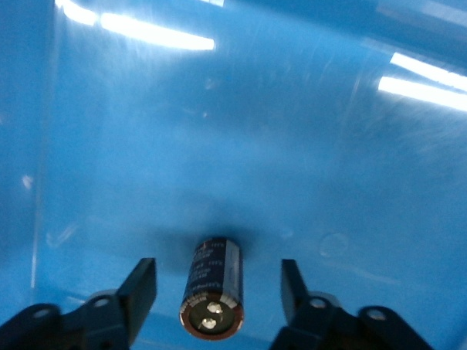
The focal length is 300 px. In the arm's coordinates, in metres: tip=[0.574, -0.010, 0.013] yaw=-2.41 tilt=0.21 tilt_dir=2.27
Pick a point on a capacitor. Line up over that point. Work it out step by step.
Capacitor: pixel (211, 312)
Spot straight below the gripper: (217, 282)
Gap right in the image ≈ 0.000 m
Gap up in the image ≈ 0.006 m (as if seen from straight overhead; perspective puts the point's pixel below the landing spot)
Image right, in the arm's axes = (cos(yaw), sin(yaw)) = (cos(-2.41), sin(-2.41)) = (-0.744, -0.668)
Image up, in the arm's axes = (-sin(yaw), cos(yaw)) = (0.668, -0.744)
Move = gap right * image right + gap up * image up = 0.000 * (-0.744, -0.668) + 0.006 * (0.668, -0.744) = (0.004, -0.004) m
Goal = tip + move = (0.574, -0.010) + (0.004, -0.004) = (0.578, -0.014) m
Distance to move = sqrt(0.004^2 + (-0.004)^2) = 0.006 m
Already lined up (within 0.02 m)? 0.006 < 0.02, so yes
